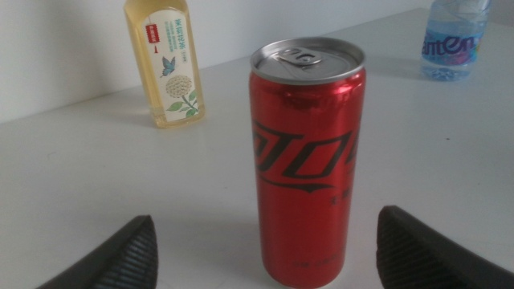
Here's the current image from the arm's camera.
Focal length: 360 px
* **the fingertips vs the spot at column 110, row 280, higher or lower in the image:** higher
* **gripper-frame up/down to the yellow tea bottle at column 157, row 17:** 0.05 meters up
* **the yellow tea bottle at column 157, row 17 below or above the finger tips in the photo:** above
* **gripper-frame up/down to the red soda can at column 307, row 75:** 0.04 meters up
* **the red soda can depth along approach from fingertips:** 0.06 meters
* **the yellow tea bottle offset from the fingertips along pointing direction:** 0.27 meters
